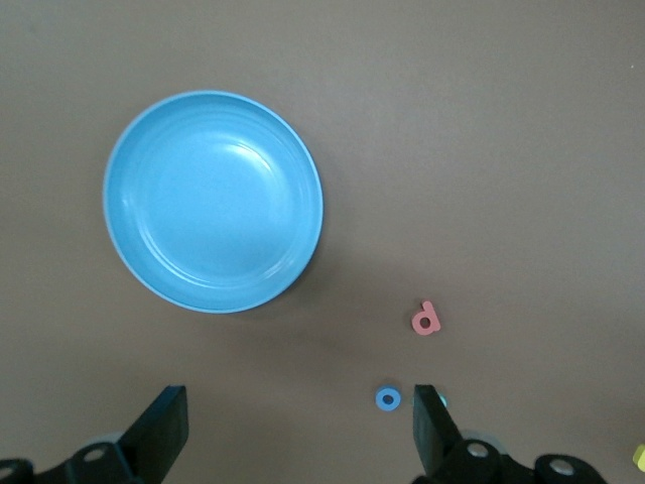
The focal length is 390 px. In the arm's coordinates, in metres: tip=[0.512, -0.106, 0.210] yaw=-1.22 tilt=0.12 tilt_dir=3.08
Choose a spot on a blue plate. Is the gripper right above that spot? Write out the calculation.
Blue plate: pixel (213, 201)
Going straight down, the gripper lands at: (325, 266)
Offset right in the picture ≈ -0.105 m
Offset up in the picture ≈ 0.065 m
Picture right, in the arm's axes = (cos(yaw), sin(yaw)) = (cos(-1.22), sin(-1.22)) = (0.344, -0.939)
Picture up, in the arm's axes = (-sin(yaw), cos(yaw)) = (0.939, 0.344)
Move = offset right * picture right + offset up * picture up = -0.105 * (0.344, -0.939) + 0.065 * (0.939, 0.344) = (0.025, 0.121) m
New position = tip + move = (0.512, -0.106) + (0.025, 0.121) = (0.537, 0.015) m
Distance to move = sqrt(0.025^2 + 0.121^2) = 0.124 m
Lined up (within 0.02 m)? 0.124 >= 0.02, so no
